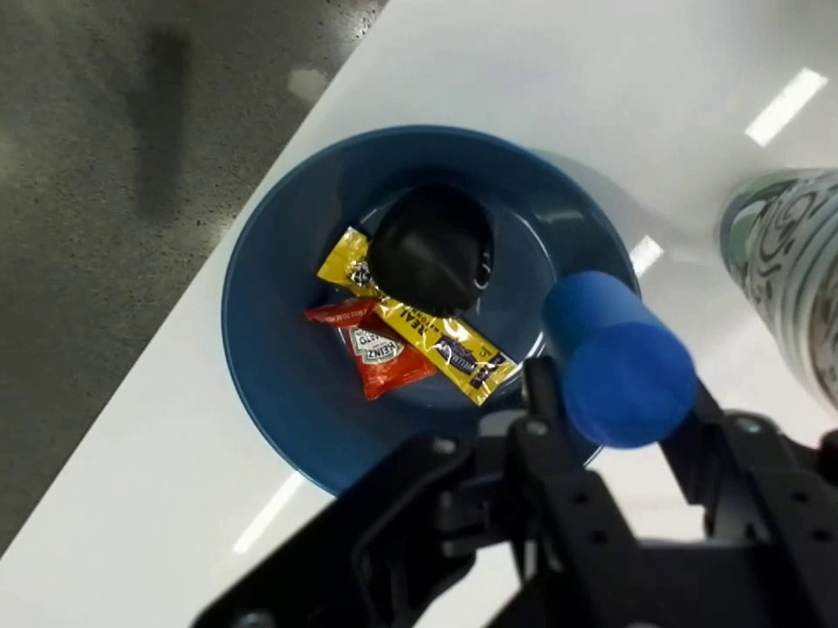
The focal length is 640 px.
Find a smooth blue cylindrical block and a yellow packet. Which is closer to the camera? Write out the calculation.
Smooth blue cylindrical block: pixel (626, 367), depth ~ 14.4 cm
Yellow packet: pixel (443, 338), depth ~ 32.3 cm
Compare the depths: 14.4 < 32.3
Closer to the camera: smooth blue cylindrical block
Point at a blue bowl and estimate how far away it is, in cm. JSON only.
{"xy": [332, 430], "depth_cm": 30.6}
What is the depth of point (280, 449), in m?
0.28
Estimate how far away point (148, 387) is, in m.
0.35
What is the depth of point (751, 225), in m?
0.26
